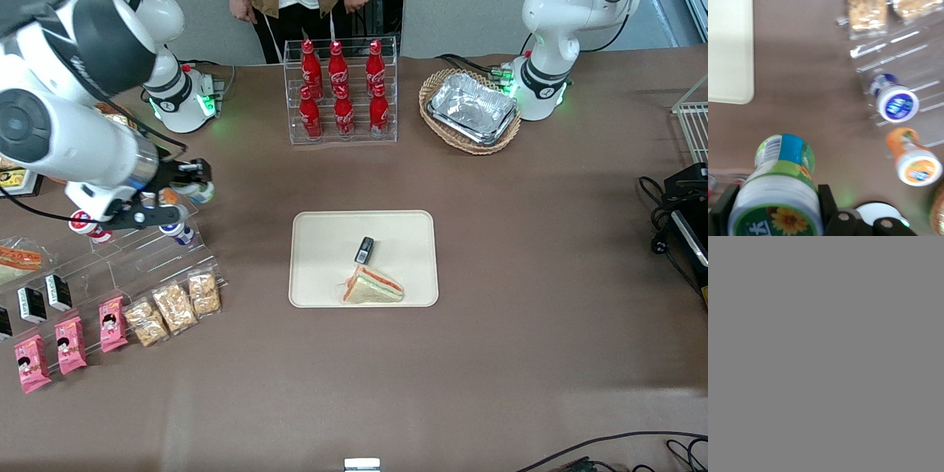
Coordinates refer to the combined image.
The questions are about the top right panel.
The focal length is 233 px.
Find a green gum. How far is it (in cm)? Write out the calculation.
Position in the image: (777, 206)
Opposite edges: (737, 195), (817, 195)
Size in the image = 817 − 737 = 80 px
Actual size ≈ 4.5 cm
Distance = focal length × actual size / size in the image = 233 × 4.5 / 80 = 13.1 cm
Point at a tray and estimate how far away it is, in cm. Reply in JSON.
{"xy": [720, 59], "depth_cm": 50.8}
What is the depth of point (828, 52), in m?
0.49
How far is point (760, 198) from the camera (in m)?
0.12
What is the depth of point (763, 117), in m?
0.57
